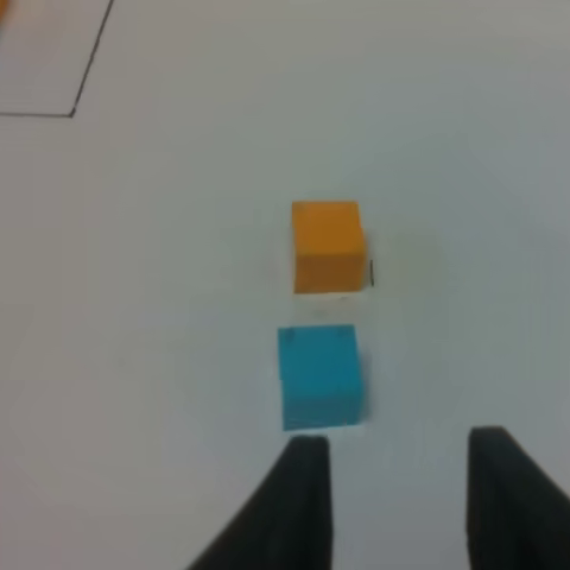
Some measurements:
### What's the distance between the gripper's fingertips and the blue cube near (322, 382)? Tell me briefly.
Around 24.0 cm to the blue cube near (322, 382).

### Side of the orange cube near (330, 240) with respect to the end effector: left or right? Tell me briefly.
Left.

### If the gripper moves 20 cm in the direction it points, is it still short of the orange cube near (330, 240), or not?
Yes.

